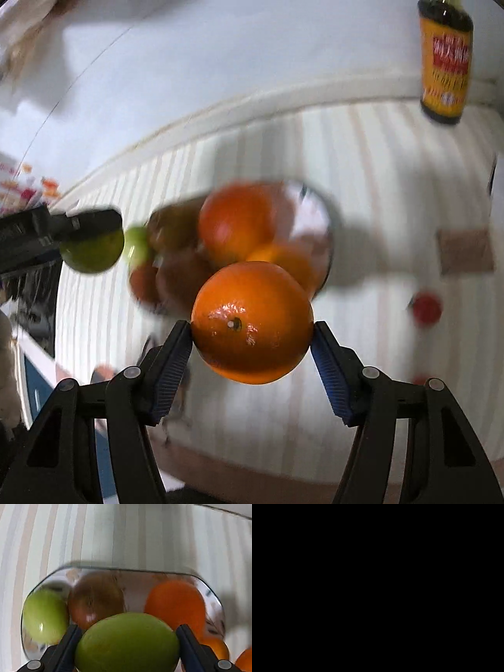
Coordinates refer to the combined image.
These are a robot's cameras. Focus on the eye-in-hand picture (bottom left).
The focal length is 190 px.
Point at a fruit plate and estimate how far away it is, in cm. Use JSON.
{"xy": [215, 601], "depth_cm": 25.2}
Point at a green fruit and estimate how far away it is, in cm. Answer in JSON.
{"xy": [128, 655], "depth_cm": 8.8}
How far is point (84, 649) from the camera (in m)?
0.095
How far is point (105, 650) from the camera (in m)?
0.089
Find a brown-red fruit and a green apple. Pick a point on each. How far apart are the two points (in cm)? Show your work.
Brown-red fruit: pixel (96, 599), depth ~ 18.7 cm
Green apple: pixel (45, 615), depth ~ 17.7 cm
Gap across the image ~ 5.5 cm
Depth gap = 18.7 - 17.7 = 1.0 cm
Straight-line distance = sqrt(gap across the image**2 + depth gap**2) = sqrt(5.5**2 + 1.0**2) = 5.6 cm
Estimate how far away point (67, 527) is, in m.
0.264
